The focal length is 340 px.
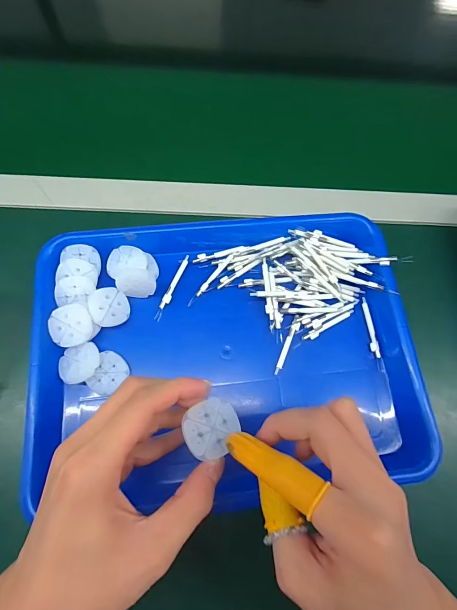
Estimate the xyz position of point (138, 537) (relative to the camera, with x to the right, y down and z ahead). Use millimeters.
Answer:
(-47, 121, 176)

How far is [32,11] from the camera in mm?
986

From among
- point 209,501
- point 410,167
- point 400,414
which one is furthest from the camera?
point 410,167

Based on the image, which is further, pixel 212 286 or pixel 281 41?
pixel 281 41

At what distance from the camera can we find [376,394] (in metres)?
0.314

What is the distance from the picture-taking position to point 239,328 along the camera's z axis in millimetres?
319

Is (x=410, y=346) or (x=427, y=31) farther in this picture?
(x=427, y=31)

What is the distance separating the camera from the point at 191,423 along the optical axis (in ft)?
0.699

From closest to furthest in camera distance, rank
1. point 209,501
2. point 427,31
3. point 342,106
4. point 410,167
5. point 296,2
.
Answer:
point 209,501, point 410,167, point 342,106, point 296,2, point 427,31

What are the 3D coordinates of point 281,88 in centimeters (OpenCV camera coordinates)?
(12.3, -50.2, 78.4)

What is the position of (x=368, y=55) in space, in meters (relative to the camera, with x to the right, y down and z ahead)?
(0.926, -1.641, 2.230)

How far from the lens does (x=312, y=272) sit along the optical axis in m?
0.328

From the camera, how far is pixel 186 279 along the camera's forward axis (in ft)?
1.083

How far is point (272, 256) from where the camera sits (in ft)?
1.099

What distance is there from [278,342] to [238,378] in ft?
0.163

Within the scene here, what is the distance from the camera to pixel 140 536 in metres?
0.177

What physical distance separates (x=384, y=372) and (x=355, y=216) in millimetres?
155

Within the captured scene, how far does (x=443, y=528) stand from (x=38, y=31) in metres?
1.478

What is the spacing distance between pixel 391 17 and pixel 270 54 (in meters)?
0.830

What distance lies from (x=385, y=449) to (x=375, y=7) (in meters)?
2.686

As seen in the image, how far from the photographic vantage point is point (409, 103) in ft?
2.161

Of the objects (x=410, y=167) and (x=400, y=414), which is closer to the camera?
(x=400, y=414)

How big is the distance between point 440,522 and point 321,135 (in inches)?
29.30
